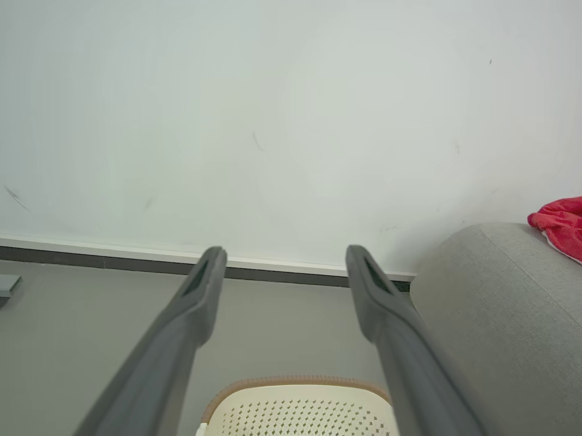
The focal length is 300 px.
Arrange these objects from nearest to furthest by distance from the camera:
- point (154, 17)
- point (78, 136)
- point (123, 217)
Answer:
point (154, 17)
point (78, 136)
point (123, 217)

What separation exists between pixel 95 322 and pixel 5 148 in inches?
14.62

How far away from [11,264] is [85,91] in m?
0.445

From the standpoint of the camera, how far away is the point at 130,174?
0.580 meters

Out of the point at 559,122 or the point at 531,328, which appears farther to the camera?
the point at 559,122

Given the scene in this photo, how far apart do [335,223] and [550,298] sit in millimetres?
407

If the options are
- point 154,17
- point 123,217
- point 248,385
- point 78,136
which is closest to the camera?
point 248,385

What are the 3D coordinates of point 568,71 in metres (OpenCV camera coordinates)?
(0.547, -0.290, 0.589)

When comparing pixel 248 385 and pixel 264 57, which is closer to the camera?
pixel 248 385

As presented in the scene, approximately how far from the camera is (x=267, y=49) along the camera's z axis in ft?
1.640

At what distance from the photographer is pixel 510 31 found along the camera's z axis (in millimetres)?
536

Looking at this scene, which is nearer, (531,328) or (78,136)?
(531,328)

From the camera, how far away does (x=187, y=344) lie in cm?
7.0

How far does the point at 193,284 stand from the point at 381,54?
570 mm

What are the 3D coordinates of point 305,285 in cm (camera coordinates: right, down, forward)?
(3.9, 18.4, 80.1)

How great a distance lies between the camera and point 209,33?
1.560ft

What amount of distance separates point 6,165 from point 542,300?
95.5 centimetres

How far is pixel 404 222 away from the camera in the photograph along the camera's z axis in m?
0.740

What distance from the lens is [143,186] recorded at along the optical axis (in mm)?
596

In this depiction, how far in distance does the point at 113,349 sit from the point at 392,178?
0.666m

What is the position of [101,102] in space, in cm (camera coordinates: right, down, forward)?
(-33.0, -20.2, 50.4)

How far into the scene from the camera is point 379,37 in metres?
0.516

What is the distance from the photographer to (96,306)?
1.946 feet
